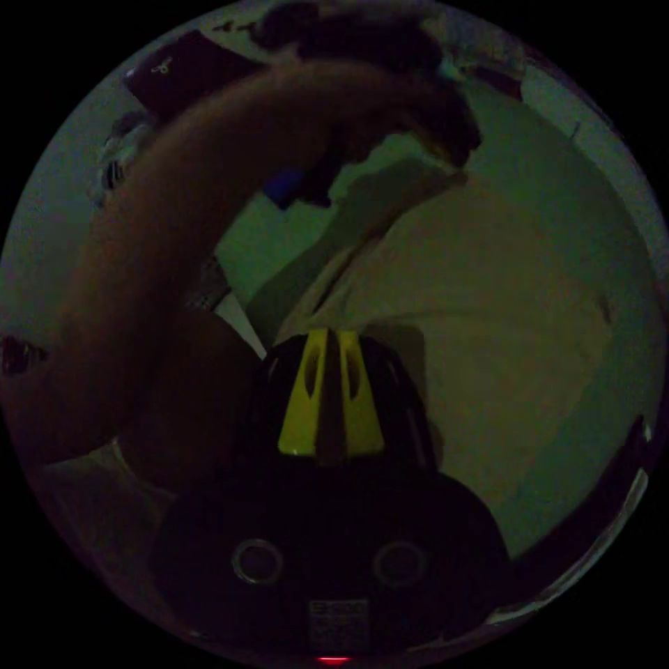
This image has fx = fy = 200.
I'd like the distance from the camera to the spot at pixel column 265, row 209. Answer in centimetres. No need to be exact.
29
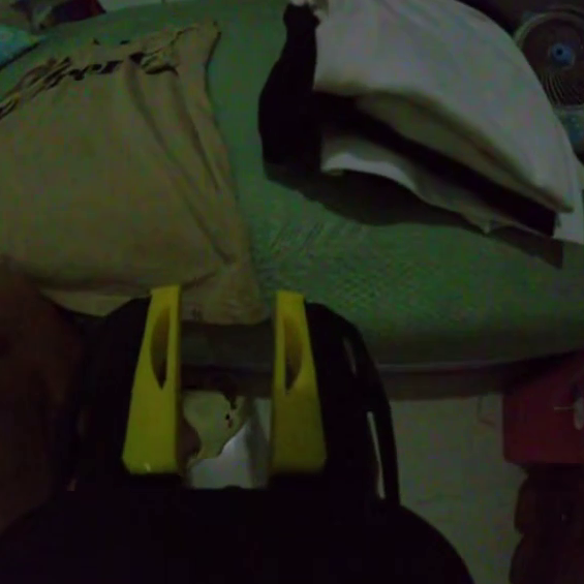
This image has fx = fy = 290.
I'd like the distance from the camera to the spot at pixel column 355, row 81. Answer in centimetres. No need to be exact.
17
